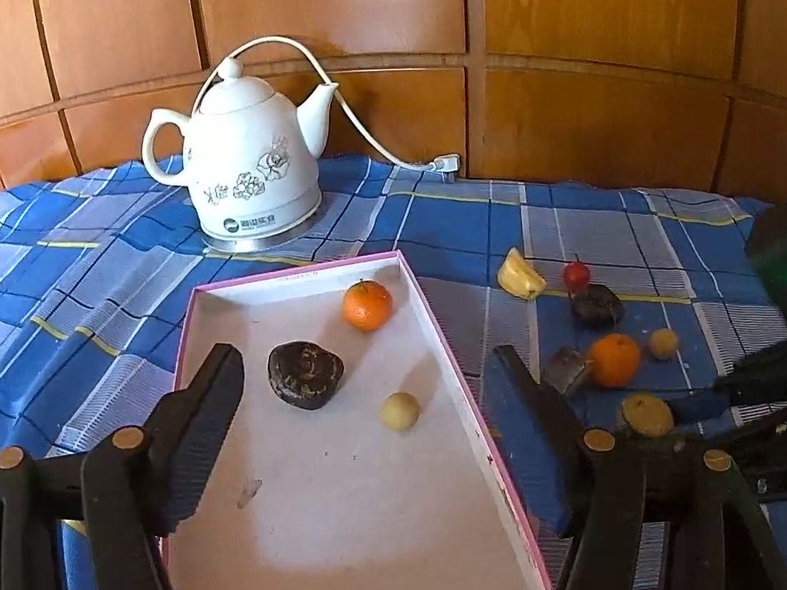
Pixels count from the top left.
Q1. I need the width of the dark round fruit near (303, 372).
A1. approx. 1.9in

Q2. Give an estimate of the distance between the kettle near (252, 151) and the pink-edged white tray near (371, 539).
A2. approx. 13.7in

Q3. In this picture, how far from the camera is the dark round fruit near (303, 372)?
A3. approx. 10.9in

